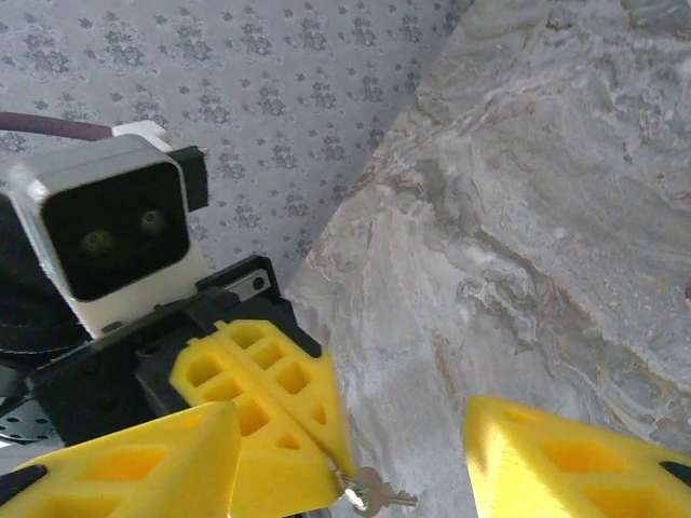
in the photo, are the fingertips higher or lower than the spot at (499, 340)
Lower.
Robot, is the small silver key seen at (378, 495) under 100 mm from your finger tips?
Yes.
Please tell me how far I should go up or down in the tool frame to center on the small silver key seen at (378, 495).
42 mm down.
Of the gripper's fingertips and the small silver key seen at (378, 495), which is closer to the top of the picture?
The gripper's fingertips.
